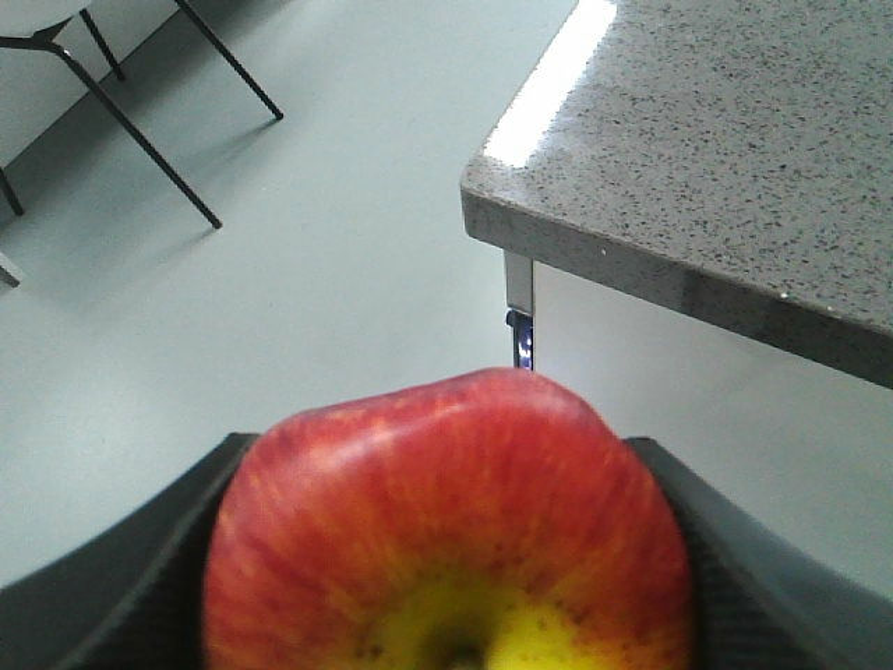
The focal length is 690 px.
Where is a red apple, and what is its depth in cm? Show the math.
Position in the image: (447, 538)
Edges: (216, 519), (674, 519)
Span in pixels = 674 − 216 = 458 px
True span ≈ 5.9 cm
Depth = focal length × true span / span in pixels = 690 × 5.9 / 458 = 8.9 cm
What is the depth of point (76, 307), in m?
1.447
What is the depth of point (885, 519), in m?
0.391
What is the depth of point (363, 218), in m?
1.496
